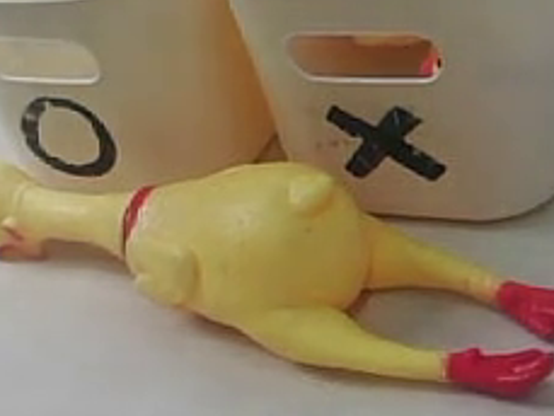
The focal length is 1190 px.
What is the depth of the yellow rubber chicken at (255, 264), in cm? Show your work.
True span ≈ 8.2 cm
Edges: (233, 327), (291, 163)
Apparent span = sqrt((291 - 233)^2 + (327 - 163)^2) = 174 px
Distance from the camera = focal length * true span / apparent span = 1190 * 8.2 / 174 = 56.1 cm
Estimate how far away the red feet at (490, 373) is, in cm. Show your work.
True span ≈ 4.4 cm
Edges: (446, 373), (550, 373)
Apparent span = 550 - 446 = 104 px
Distance from the camera = focal length * true span / apparent span = 1190 * 4.4 / 104 = 50.3 cm
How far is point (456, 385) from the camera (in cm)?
52.1
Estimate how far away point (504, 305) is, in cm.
54.5
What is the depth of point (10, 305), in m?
0.651
